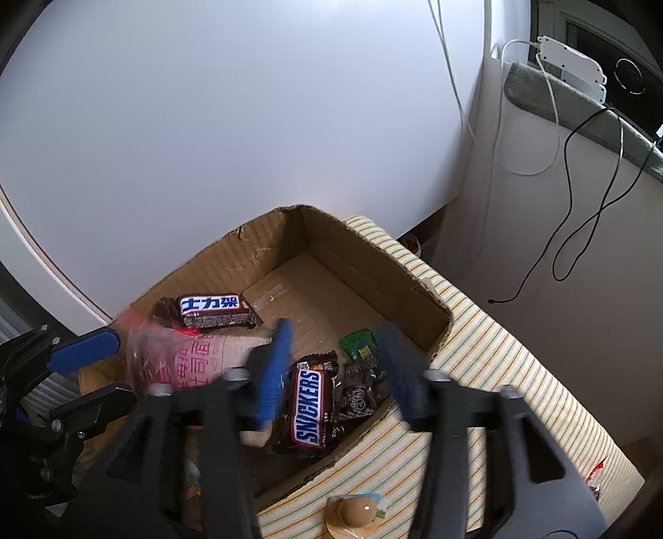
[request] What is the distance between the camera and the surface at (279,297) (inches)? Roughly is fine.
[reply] 9 inches.
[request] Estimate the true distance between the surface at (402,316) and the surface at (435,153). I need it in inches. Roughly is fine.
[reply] 12 inches.
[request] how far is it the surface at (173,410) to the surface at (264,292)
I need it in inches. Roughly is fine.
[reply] 7 inches.
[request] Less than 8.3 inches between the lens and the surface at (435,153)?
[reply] No.
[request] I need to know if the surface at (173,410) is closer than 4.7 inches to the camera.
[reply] Yes.
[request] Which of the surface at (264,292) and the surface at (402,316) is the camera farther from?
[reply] The surface at (264,292).
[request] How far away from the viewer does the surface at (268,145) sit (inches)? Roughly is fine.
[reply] 8 inches.
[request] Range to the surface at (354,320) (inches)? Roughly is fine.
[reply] 8 inches.
